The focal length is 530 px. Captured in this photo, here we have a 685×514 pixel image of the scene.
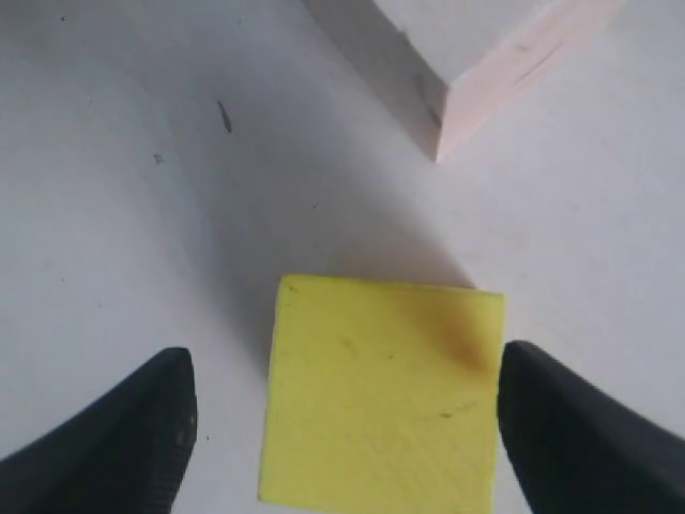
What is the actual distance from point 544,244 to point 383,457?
10.1cm

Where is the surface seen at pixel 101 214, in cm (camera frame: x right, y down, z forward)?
(-9.9, -0.9, 21.9)

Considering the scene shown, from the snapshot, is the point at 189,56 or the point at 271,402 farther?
the point at 189,56

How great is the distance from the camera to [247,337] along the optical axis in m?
0.20

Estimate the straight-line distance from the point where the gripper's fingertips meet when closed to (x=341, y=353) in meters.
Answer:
0.02

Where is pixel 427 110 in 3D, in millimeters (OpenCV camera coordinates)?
(25, -36, 152)

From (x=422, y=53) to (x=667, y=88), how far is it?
4.74 inches

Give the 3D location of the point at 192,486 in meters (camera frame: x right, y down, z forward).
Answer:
(-0.056, 0.095, 0.203)

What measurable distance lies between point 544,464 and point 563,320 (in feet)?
0.36

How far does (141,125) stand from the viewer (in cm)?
22.0

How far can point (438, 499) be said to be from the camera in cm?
13.1

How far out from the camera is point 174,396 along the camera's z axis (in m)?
0.10

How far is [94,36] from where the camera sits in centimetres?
22.7

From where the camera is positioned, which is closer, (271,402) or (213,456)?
(271,402)

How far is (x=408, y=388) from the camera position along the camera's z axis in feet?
0.44

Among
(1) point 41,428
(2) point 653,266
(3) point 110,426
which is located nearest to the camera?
(3) point 110,426

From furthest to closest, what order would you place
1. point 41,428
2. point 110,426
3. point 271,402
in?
point 41,428
point 271,402
point 110,426

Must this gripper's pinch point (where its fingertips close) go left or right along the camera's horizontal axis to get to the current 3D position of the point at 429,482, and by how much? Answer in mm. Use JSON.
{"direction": "right", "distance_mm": 21}

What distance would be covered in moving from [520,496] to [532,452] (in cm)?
1.0

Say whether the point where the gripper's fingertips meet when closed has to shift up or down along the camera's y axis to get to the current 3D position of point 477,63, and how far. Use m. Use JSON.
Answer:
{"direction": "up", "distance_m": 0.074}

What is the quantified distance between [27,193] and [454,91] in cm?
18.7

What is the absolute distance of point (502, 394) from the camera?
108mm

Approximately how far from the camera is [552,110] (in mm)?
197

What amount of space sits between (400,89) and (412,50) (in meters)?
0.04

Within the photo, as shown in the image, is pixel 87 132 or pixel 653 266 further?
pixel 87 132

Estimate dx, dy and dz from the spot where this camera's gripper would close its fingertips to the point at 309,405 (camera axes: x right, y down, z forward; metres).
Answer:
(-0.009, 0.010, 0.017)

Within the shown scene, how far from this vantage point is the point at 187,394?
10.4cm
